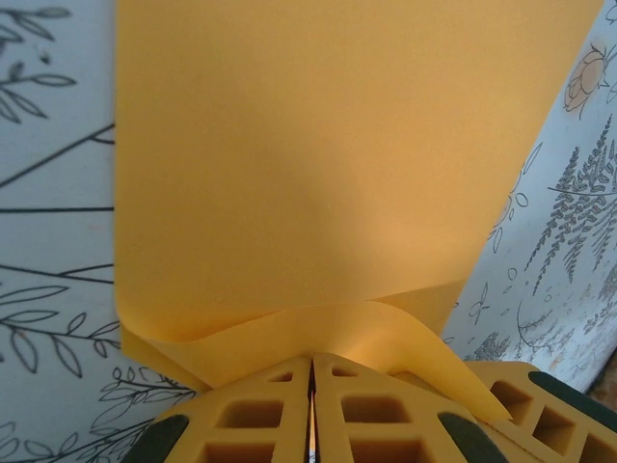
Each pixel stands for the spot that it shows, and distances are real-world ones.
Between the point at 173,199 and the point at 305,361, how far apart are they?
5.0cm

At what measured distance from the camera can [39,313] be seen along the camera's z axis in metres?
0.052

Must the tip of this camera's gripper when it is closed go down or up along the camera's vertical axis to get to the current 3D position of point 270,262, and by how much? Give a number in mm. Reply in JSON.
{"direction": "up", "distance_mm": 29}

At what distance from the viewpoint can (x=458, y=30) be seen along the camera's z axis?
7.1cm

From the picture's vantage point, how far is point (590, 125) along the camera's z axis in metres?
0.125

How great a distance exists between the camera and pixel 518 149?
0.104 m

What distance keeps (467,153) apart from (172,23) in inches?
2.78

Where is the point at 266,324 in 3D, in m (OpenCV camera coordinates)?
(-0.008, 0.019, 0.077)

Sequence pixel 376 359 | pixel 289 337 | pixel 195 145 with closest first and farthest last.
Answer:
pixel 195 145, pixel 289 337, pixel 376 359

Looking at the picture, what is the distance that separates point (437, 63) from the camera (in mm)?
72

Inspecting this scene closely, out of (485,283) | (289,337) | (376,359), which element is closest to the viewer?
(289,337)

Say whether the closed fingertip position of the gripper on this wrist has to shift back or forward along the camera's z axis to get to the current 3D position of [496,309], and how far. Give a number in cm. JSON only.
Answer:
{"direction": "forward", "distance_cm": 5.7}

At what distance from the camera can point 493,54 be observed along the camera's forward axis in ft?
0.262

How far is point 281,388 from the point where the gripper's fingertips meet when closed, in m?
0.022

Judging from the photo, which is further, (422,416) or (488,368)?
(488,368)

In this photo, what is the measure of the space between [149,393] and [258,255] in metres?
0.033

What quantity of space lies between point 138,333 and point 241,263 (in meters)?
0.020

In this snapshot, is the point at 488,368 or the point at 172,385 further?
the point at 488,368

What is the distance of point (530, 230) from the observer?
0.443 feet

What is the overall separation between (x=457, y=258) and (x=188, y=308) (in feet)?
0.259

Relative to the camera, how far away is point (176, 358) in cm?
6.8

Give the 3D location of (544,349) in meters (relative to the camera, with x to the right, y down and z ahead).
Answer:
(0.144, 0.071, 0.225)

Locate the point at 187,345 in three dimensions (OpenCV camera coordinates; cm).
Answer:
(-2.1, 2.0, 6.8)

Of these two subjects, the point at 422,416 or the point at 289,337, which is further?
the point at 289,337

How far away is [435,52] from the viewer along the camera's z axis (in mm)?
71

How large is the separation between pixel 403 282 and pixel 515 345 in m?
0.127

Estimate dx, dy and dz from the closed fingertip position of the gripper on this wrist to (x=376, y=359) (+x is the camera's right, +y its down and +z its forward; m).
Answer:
(0.018, 0.001, 0.013)
